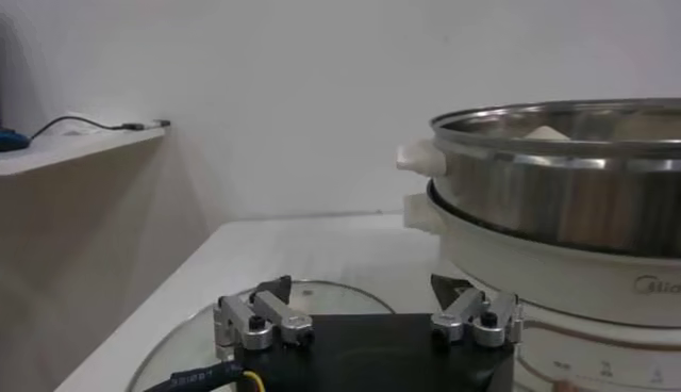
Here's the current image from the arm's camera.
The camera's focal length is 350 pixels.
**Question:** Tell me the distance from the camera to the surface at [637, 281]. [millimeters] Digits only.
**Answer:** 226

**Question:** Now find how far the surface at [292, 117] is from the surface at [637, 281]. [millimeters] Digits only.
**Answer:** 572

**Question:** Estimate the distance that separates the surface at [198, 276] and the surface at [649, 349]. [millimeters] Digits only.
**Answer:** 527

**Question:** Give me the depth of the surface at [198, 276]. [millimeters] Digits only.
**Answer:** 536

**Question:** How far are the surface at [551, 174] and the surface at [491, 18] from each other? [millimeters] Digits only.
**Answer:** 472

**Question:** I need to know which is nearer the camera, the surface at [610, 92] or the surface at [649, 349].
**Answer:** surface at [649, 349]

